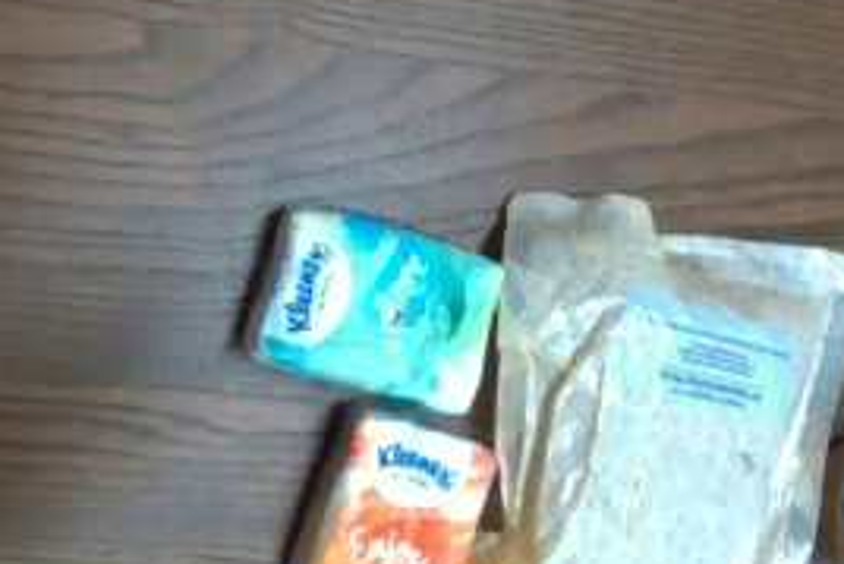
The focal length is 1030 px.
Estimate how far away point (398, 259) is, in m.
0.330
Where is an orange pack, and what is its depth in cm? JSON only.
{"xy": [388, 534], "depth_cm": 33.2}
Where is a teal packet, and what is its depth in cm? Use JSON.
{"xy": [376, 304], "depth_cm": 32.7}
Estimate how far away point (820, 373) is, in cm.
37.0
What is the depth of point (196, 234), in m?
0.345
